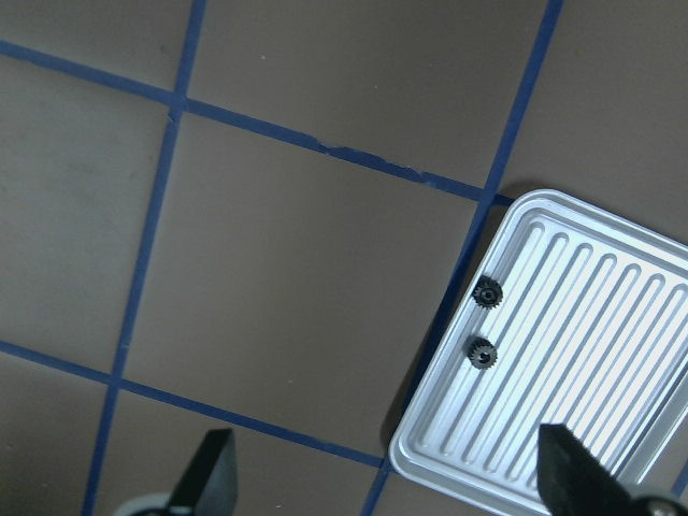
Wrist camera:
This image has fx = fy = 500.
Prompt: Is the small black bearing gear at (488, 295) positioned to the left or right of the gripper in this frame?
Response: right

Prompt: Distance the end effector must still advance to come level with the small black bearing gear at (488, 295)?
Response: roughly 21.9cm

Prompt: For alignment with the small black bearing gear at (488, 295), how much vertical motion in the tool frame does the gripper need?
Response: up 0.6cm

